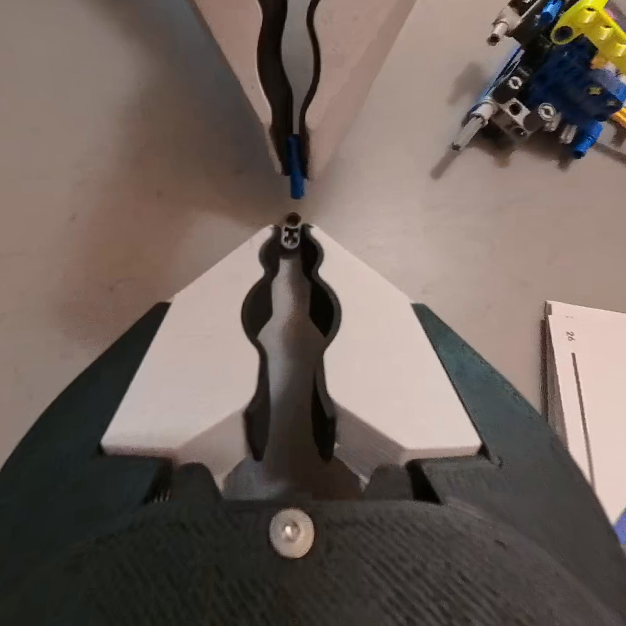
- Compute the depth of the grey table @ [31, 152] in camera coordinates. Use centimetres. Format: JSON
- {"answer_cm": 15.1}
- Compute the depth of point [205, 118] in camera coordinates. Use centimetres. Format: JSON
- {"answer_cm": 15.7}
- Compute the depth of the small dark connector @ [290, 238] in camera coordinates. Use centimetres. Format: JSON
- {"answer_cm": 14.8}
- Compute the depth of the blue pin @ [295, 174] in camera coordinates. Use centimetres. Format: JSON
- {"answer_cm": 12.5}
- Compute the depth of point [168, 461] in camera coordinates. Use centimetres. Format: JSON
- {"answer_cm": 6.5}
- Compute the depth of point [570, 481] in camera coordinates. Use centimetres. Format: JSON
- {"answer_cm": 6.6}
